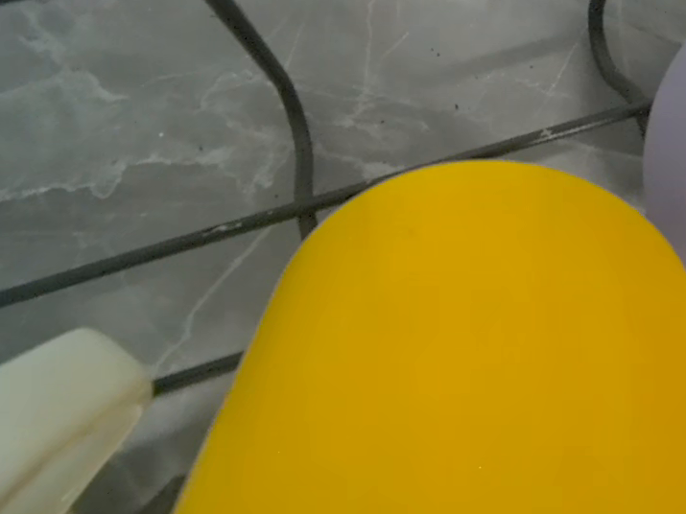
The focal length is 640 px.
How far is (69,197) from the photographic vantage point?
0.17 metres

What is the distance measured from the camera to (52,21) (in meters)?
0.17

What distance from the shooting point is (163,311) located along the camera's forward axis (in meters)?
0.17

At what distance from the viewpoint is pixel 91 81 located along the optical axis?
17.1 centimetres

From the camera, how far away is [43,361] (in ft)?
0.36

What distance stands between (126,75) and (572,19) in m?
0.11

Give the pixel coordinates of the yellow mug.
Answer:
(485, 363)

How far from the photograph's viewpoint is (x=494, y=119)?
16.0 centimetres

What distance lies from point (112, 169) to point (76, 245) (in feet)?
0.06

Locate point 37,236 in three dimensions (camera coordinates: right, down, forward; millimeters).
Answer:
(-69, -7, 175)

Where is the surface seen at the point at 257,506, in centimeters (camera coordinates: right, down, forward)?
(-0.7, 2.2, 7.2)

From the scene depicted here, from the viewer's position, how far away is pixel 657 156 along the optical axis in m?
0.12

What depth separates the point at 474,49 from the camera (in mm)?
159
